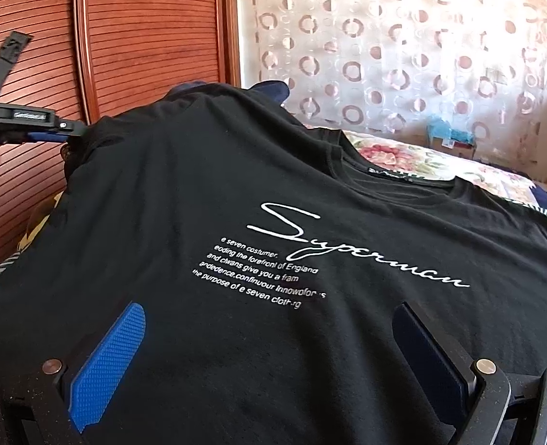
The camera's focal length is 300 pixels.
Query: Guess how far the bed at (429, 158) is from the lens. In millimetres, please. Number only.
Result: 1138
Query: Guess how far point (215, 349) is from the lens. In millimetres, please. Number only.
Result: 174
Query: Guess how far point (233, 83) is from the lens. In millimetres, please. Number only.
Result: 1281
Query: Guess how far the black T-shirt at (270, 276) is from the lens. In millimetres, please. Number only.
Result: 228
